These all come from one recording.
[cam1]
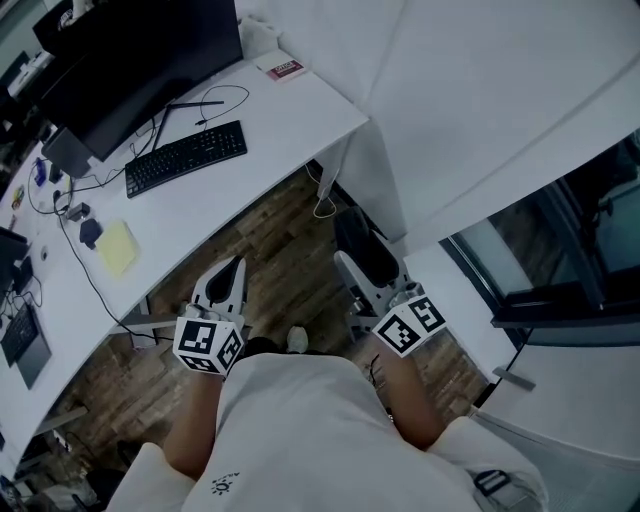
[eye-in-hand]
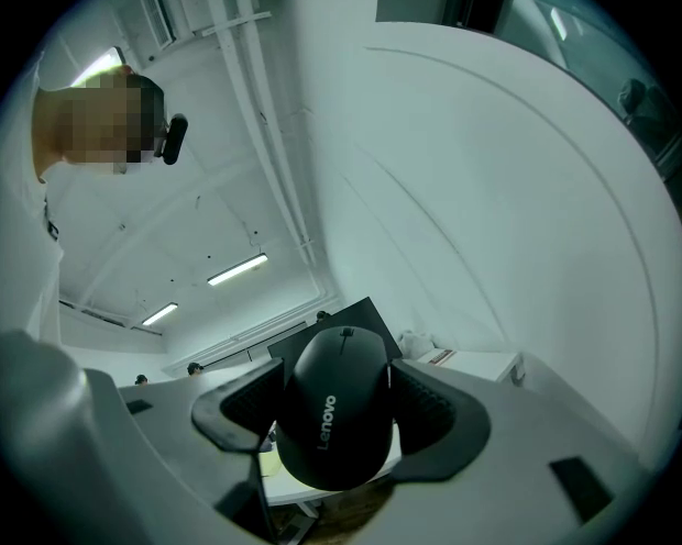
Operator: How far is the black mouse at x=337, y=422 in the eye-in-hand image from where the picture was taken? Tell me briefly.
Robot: 0.05 m.
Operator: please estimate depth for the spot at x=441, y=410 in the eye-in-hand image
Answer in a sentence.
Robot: It's roughly 0.04 m from the lens.
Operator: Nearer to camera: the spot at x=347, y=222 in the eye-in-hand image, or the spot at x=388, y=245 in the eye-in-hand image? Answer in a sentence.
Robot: Pretty sure it's the spot at x=388, y=245 in the eye-in-hand image.
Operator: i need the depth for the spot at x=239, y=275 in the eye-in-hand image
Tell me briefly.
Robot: 3.28 m, roughly.
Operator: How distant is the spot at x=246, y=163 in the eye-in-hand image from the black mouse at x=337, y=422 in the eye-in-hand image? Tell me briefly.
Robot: 2.58 m
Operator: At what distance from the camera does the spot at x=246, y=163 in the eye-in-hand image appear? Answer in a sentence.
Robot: It's 1.77 m away.
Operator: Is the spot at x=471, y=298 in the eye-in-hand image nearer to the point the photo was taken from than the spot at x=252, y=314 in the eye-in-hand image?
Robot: yes
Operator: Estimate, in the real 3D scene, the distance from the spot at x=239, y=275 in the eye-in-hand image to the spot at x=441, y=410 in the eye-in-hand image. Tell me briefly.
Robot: Roughly 3.94 m.
